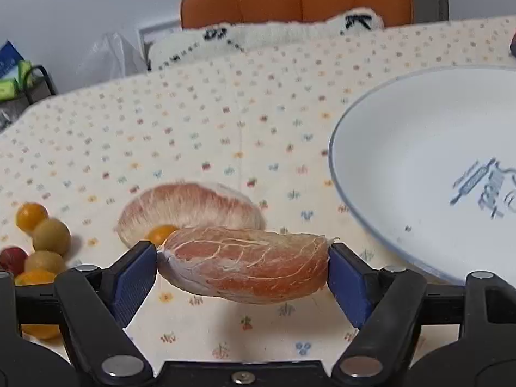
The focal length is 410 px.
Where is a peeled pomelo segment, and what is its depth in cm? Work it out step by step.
Pixel: (238, 265)
Edges: (159, 257), (327, 273)
Size in pixels = √((327 - 159)² + (273 - 257)²) = 169 px
Physical size ≈ 5.6 cm
Depth = focal length × physical size / size in pixels = 410 × 5.6 / 169 = 13.6 cm
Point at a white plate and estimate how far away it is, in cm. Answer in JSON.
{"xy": [510, 174], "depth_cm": 21.2}
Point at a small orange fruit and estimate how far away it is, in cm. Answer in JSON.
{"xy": [30, 214], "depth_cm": 26.5}
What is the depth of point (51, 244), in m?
0.235
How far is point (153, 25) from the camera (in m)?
1.660
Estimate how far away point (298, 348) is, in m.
0.165
